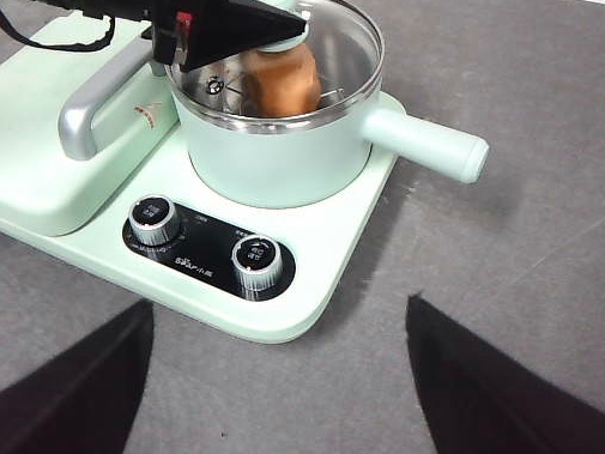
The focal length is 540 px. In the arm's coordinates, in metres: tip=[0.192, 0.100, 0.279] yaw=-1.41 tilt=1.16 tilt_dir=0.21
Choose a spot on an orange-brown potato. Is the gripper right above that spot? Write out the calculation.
Orange-brown potato: pixel (285, 80)
Where the gripper would land: below the picture
Error right in the picture ≈ -0.006 m
Error up in the picture ≈ 0.255 m
Picture right, in the arm's axes = (cos(yaw), sin(yaw)) = (cos(-1.41), sin(-1.41)) = (0.160, -0.987)
Picture up, in the arm's axes = (-sin(yaw), cos(yaw)) = (0.987, 0.160)
Move = error right · picture right + error up · picture up = -0.006 · (0.160, -0.987) + 0.255 · (0.987, 0.160) = (0.251, 0.047) m
Goal = tip + move = (0.192, 0.100) + (0.251, 0.047) = (0.443, 0.147) m
Distance to move = √(0.251² + 0.047²) = 0.255 m
Lined up (within 0.02 m)? 0.255 ≥ 0.02, so no
